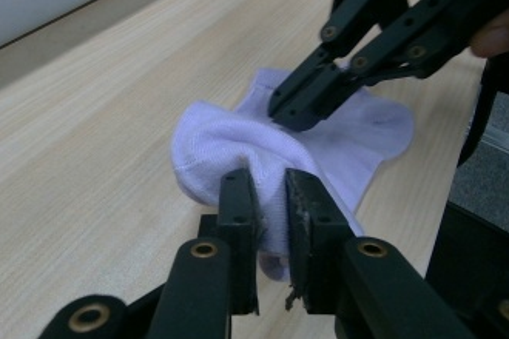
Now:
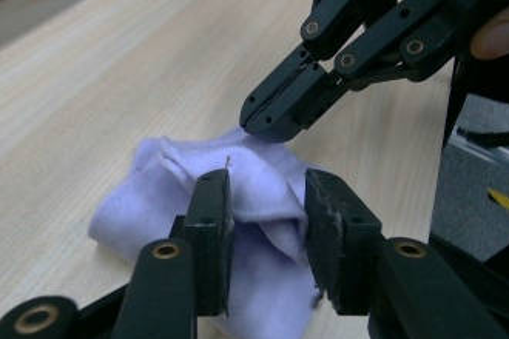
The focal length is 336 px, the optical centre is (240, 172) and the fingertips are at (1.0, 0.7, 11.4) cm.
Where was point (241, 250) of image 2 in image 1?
[312, 136]
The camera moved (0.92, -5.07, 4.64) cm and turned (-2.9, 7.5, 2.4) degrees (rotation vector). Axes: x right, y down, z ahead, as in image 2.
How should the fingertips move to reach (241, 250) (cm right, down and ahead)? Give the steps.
Same point in image 1: (312, 136)
Lens distortion: small
Without the rotation = (312, 136) rotated by (2.9, -7.5, -2.4) degrees = (265, 117)
Parallax in y = 117 - 250 = -133 px
Pixels from centre = 117 - 172 = -55 px
Depth = (focal length * move down - pixels from centre * move ahead) / parallax = (336 * (-5.07) - (-55) * 4.64) / (-133) = (-1703.52 - (-255.2)) / (-133) = -1448.32 / (-133) = 10.9 cm
Right of the camera = (x - centre x) * depth / focal length = (241 - 240) * 10.9 / 336 = 0.0 cm
Down from the camera = (y - centre y) * depth / focal length = (250 - 172) * 10.9 / 336 = 2.5 cm
From the fingertips = (right, down, depth) - fingertips = (0.0, 2.5, 10.9) - (1.0, 0.7, 11.4) = (-1.0, 1.8, -0.5) cm
Between the fingers? maybe
